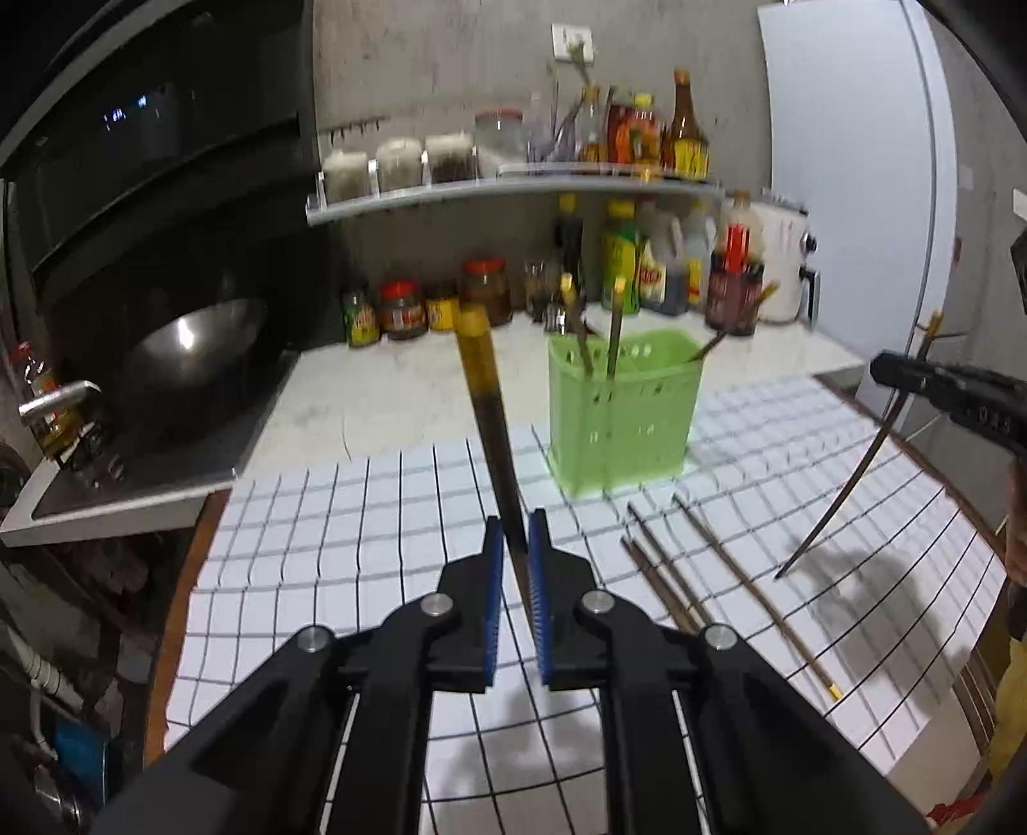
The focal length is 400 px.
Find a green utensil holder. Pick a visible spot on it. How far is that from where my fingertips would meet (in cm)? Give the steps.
Where the fingertips would meet: pixel (511, 535), depth ≈ 13.1 cm
Green utensil holder: pixel (618, 433), depth ≈ 35.0 cm
Ahead = object depth - fingertip depth = 35.0 - 13.1 = 21.9 cm
Right of the fingertips ≈ 9.6 cm
Down from the fingertips ≈ -3.4 cm
Total distance = √(ahead² + right² + down²) = √(21.9² + 9.6² + (-3.4)²) = 24.2 cm
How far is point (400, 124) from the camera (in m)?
0.558
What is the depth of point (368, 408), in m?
0.551
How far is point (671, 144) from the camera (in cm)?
58.9
